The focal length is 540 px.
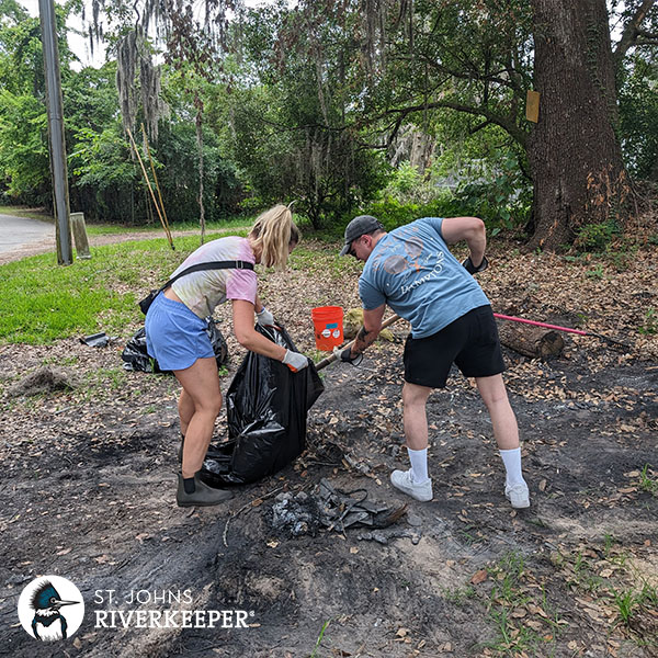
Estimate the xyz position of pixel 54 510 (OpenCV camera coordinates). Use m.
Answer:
(-1.44, 0.95, 2.84)

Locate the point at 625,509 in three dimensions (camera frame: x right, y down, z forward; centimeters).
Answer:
(143, 87, 260)

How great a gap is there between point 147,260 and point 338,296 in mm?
4165

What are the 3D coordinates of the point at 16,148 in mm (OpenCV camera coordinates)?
(-10395, -6011, 18000)

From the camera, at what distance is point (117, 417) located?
3.97 meters

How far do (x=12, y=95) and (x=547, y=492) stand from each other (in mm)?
22152

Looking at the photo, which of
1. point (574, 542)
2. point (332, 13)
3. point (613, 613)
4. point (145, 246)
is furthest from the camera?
point (145, 246)

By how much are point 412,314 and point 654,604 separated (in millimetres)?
1449

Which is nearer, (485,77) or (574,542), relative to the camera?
(574,542)

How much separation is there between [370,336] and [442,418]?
3.66 feet

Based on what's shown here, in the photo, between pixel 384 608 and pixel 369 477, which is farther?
pixel 369 477

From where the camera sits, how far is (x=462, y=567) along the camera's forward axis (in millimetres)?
2246

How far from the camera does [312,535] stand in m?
2.46

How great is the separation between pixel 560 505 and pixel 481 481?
1.31 feet

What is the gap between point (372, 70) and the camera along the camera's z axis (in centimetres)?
618

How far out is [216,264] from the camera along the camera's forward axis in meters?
2.49

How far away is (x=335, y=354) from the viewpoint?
10.4ft

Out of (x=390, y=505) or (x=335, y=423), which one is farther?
(x=335, y=423)

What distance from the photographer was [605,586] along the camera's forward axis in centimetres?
209

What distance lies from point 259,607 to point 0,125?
2156cm

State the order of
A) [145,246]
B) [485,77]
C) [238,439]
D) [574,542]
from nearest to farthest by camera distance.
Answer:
[574,542], [238,439], [485,77], [145,246]

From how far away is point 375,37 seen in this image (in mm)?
6438

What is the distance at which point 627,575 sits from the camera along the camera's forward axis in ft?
7.01
